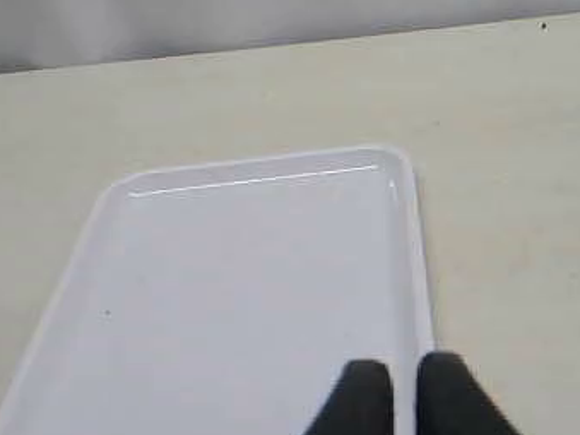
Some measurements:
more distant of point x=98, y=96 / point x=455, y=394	Point x=98, y=96.
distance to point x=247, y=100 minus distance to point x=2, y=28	-13.1 centimeters.
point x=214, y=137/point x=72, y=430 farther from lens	Point x=214, y=137.
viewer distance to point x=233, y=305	42.5 centimeters.
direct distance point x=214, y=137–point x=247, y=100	5.9 centimeters.
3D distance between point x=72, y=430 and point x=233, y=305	9.5 centimeters.
